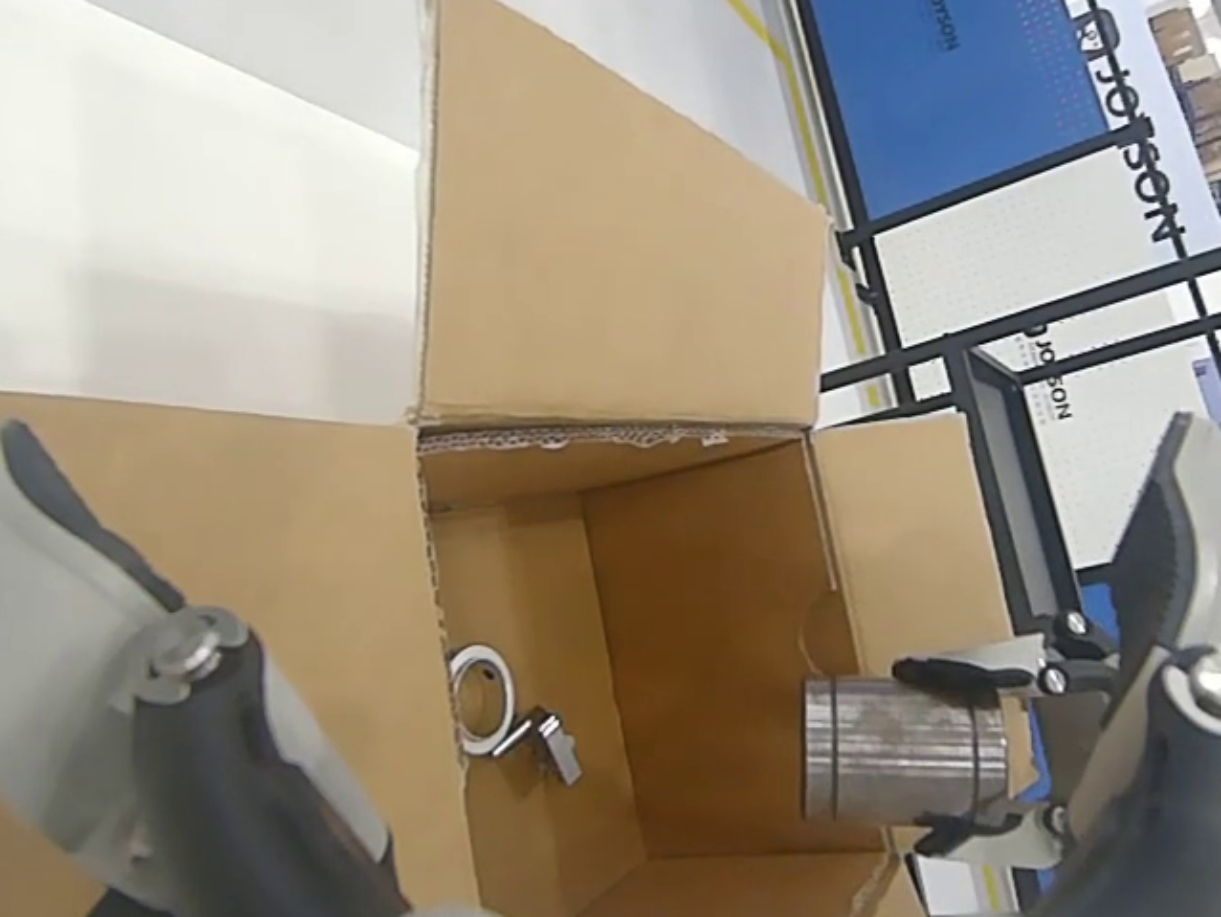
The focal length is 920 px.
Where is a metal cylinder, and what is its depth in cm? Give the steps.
Position in the image: (883, 751)
Opposite edges: (804, 751), (1007, 751)
Size in the image = 1007 - 804 = 203 px
True size ≈ 7.0 cm
Depth = focal length · true size / size in the image = 920 · 7.0 / 203 = 31.7 cm
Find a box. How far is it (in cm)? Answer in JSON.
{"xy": [663, 272], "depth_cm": 35.9}
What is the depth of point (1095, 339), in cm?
296.4
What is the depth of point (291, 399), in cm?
39.8
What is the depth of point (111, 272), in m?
0.340
